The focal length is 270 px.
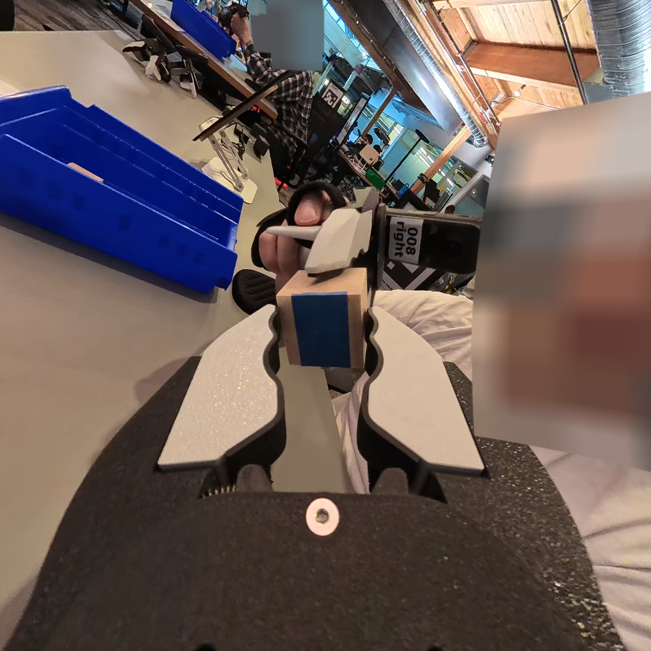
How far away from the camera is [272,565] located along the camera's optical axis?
43 millimetres

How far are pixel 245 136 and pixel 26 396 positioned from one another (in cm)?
149.0

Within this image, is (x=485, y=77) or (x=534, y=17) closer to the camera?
(x=534, y=17)

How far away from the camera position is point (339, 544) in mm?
46

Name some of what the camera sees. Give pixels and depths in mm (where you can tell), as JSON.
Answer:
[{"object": "wooden block", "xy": [84, 172]}, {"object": "wooden cube", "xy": [355, 317], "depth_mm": 121}, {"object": "stand", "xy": [229, 165], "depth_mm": 843}]

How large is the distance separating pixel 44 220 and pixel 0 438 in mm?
266

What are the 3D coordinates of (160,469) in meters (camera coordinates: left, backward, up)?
(0.036, -0.060, -0.032)

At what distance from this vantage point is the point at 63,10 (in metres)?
2.802

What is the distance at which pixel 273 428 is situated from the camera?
0.230 ft

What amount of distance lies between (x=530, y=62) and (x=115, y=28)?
5.467 m

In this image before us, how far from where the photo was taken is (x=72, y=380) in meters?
0.261

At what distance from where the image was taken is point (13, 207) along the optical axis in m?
0.319

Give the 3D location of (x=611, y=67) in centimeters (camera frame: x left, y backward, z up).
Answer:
(-229.1, -218.8, 206.5)

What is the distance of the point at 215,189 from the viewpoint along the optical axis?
52.0 cm

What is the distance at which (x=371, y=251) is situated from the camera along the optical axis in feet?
0.703

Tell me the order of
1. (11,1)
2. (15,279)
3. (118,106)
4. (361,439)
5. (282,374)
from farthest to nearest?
1. (11,1)
2. (118,106)
3. (282,374)
4. (15,279)
5. (361,439)

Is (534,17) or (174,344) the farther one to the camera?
(534,17)

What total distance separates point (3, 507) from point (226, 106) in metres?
1.979
